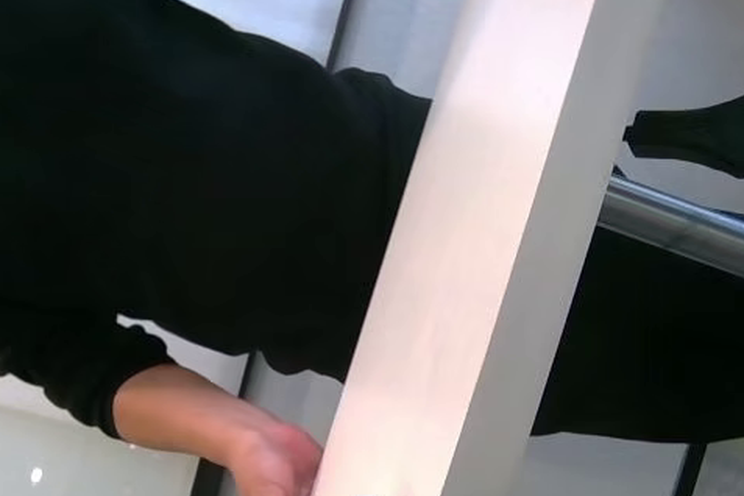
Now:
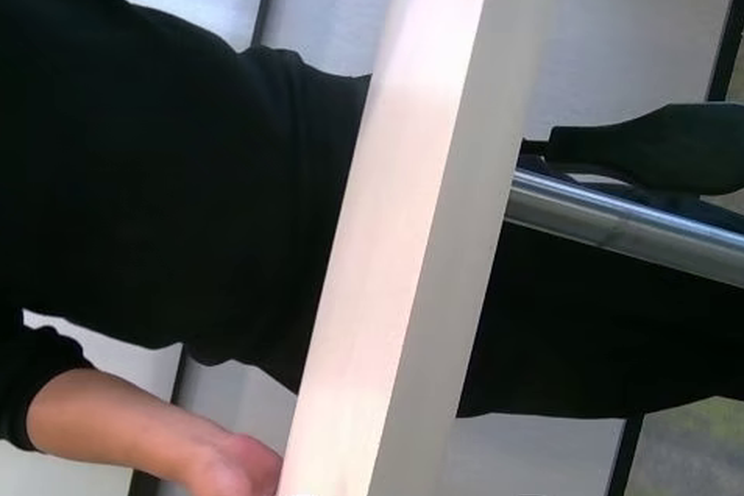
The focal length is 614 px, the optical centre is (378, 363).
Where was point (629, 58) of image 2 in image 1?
[705, 78]
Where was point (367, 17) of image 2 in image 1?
[442, 36]
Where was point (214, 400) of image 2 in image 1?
[277, 407]
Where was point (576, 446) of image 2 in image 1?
[636, 470]
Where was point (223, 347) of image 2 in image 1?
[306, 359]
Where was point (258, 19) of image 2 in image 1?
[335, 37]
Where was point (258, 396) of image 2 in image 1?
[319, 406]
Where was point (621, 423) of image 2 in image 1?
[683, 448]
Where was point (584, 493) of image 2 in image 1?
out of view
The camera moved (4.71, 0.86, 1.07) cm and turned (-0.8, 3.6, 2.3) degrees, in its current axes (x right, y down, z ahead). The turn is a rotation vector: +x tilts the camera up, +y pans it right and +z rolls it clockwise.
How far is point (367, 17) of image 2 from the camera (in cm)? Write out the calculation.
Match in image 1: (442, 36)
Lens distortion: small
With the camera's turn undone = (442, 36) rotated by (0.8, -3.6, -2.3) degrees = (390, 25)
Parallax in x = 390 - 367 = 23 px
Pixels from centre = 390 - 378 = 12 px
Depth = (focal length * move right - pixels from centre * move ahead) / parallax = (614 * 4.71 - 12 * 1.07) / 23 = (2891.94 - 12.84) / 23 = 2879.1 / 23 = 125.2 cm
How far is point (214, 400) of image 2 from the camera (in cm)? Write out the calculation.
Match in image 1: (277, 407)
Lens distortion: small
With the camera's turn undone = (277, 407) rotated by (0.8, -3.6, -2.3) degrees = (239, 404)
Parallax in x = 239 - 214 = 25 px
Pixels from centre = 239 - 378 = -139 px
Depth = (focal length * move right - pixels from centre * move ahead) / parallax = (614 * 4.71 - (-139) * 1.07) / 25 = (2891.94 - (-148.73)) / 25 = 3040.67 / 25 = 121.6 cm
